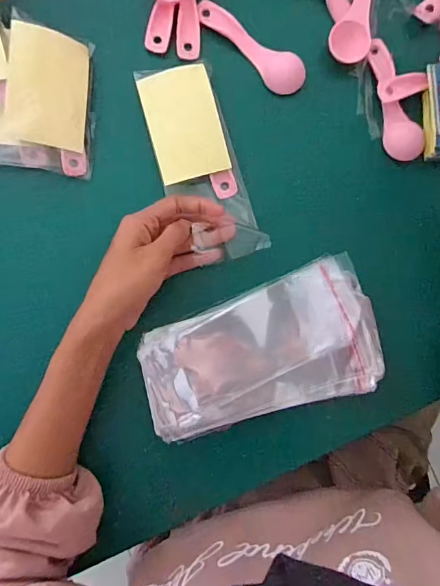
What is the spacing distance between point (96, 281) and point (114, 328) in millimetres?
38

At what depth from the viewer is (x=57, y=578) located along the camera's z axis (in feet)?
0.958

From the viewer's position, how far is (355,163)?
0.376m

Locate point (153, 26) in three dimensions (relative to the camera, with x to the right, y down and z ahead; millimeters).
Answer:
(-58, -231, 349)

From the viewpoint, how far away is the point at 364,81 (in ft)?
1.183

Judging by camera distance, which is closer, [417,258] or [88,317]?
[88,317]

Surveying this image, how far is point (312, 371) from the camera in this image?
0.344 m

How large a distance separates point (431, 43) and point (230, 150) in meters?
0.210

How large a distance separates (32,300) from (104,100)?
0.618ft

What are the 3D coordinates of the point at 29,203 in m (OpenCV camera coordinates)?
(-0.166, -0.078, 0.351)

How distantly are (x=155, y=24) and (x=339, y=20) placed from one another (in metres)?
0.160

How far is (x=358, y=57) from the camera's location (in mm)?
356

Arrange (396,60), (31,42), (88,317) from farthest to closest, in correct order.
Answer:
(396,60)
(31,42)
(88,317)

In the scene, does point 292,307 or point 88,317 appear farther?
point 292,307

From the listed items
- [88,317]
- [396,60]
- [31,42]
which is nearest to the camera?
[88,317]

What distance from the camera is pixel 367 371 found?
33.3cm

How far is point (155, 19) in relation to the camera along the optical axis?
347 mm

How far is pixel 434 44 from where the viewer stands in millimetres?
366

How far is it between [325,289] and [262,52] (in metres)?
0.217

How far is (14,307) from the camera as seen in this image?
1.179 feet

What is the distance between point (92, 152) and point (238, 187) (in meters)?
0.131

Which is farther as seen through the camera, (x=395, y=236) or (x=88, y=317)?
(x=395, y=236)

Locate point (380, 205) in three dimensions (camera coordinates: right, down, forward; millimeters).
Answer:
(150, -81, 376)
